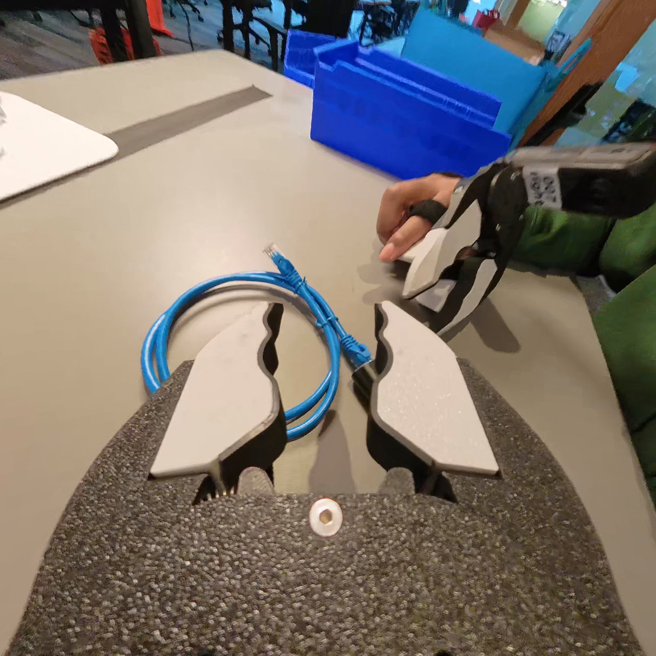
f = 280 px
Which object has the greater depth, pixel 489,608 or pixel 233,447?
Pixel 233,447.

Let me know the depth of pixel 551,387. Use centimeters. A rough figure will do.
26 centimeters.

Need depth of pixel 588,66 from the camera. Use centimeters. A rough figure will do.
113 centimeters.

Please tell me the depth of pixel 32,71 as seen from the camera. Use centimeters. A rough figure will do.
203 centimeters.

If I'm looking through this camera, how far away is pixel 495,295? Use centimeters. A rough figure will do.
33 centimeters.

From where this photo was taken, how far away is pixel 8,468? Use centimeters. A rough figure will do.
14 centimeters.

